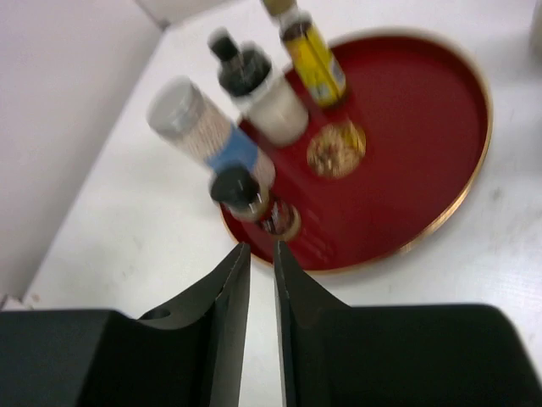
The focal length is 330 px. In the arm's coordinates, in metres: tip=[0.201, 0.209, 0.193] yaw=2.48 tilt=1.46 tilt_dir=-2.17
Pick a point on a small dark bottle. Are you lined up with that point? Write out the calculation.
Small dark bottle: pixel (241, 193)
Where the gripper would land, going straight down: (379, 325)
Offset right in the picture ~ -0.069 m
Offset up in the picture ~ 0.098 m
Picture right, in the arm's axes = (cos(yaw), sin(yaw)) = (cos(2.48), sin(2.48)) = (-0.789, 0.614)
Picture up, in the arm's axes = (-sin(yaw), cos(yaw)) = (-0.614, -0.789)
Move = offset right * picture right + offset up * picture up = -0.069 * (-0.789, 0.614) + 0.098 * (-0.614, -0.789) = (-0.006, -0.120) m
Target = tip + move = (0.201, 0.209) + (-0.006, -0.120) = (0.195, 0.089) m
Distance to move = sqrt((-0.006)**2 + (-0.120)**2) = 0.120 m
Lined up (within 0.02 m)? 0.120 >= 0.02, so no
